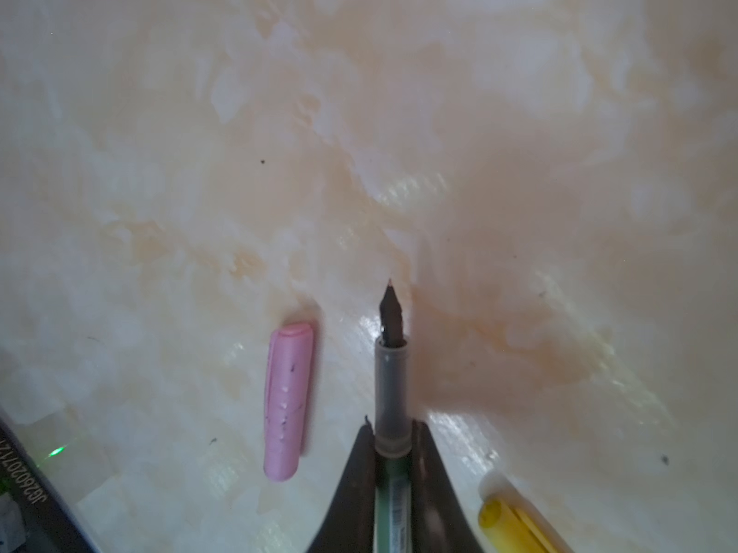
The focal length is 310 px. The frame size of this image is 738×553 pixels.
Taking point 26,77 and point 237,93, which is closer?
point 237,93

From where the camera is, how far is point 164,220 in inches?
5.11

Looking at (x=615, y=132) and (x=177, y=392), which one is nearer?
(x=615, y=132)

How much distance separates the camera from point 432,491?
2.64 inches

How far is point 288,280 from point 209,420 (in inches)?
3.05

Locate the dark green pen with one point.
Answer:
(391, 373)

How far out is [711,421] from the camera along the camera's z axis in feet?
0.26

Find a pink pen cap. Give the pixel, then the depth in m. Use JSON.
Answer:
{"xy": [288, 407], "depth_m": 0.114}

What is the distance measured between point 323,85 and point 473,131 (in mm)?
48

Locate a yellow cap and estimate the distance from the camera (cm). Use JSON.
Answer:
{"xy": [510, 522], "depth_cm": 9.7}

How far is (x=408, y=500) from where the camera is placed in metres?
0.07

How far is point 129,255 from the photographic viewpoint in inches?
5.55

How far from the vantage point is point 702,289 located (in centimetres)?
7.2

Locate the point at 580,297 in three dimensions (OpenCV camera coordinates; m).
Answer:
(0.059, 0.005, 0.083)

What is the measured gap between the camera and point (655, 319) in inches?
3.05

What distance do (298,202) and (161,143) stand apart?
0.06 meters

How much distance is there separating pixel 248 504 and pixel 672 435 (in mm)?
163

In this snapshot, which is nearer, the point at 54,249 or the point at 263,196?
the point at 263,196

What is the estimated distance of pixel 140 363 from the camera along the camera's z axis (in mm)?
153

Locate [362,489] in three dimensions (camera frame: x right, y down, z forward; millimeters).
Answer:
(-1, 43, 69)
